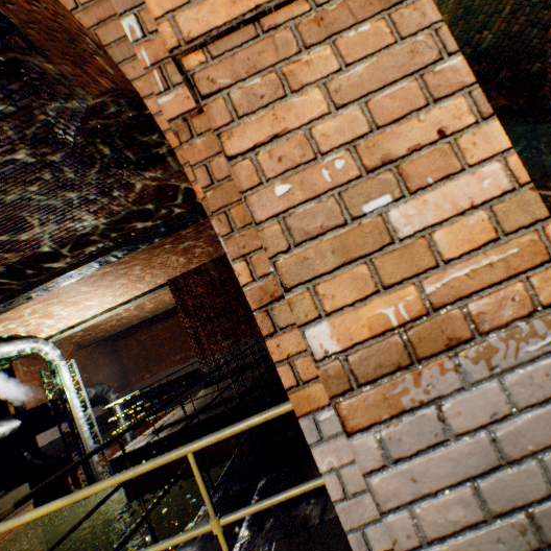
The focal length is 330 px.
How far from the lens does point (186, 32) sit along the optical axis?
0.89m

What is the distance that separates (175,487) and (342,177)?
10.9 m

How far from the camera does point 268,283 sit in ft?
3.74

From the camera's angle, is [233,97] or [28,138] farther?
[28,138]

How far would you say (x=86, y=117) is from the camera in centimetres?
385

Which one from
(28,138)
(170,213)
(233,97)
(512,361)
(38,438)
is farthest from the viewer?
(38,438)

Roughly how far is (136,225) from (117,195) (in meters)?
1.04

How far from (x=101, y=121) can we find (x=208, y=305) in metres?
8.28

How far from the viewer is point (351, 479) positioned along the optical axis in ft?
3.49

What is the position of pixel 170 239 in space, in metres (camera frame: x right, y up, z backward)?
(-2.78, 0.98, -9.14)

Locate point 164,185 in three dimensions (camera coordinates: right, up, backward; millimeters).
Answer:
(-1956, 1616, -6043)

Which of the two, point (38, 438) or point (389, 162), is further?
point (38, 438)

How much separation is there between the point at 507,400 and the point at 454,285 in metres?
0.28

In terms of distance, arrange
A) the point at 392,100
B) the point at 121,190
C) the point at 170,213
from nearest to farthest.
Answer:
the point at 392,100, the point at 121,190, the point at 170,213

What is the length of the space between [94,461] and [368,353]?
14464mm

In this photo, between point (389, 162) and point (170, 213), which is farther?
point (170, 213)

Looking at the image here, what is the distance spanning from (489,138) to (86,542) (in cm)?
1789

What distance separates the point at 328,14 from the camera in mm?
855

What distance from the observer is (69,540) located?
12824 millimetres

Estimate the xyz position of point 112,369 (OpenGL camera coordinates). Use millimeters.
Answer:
(-10078, -5834, -21775)

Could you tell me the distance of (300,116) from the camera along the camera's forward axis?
85cm

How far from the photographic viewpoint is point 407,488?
2.53ft

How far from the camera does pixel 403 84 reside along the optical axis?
81 centimetres
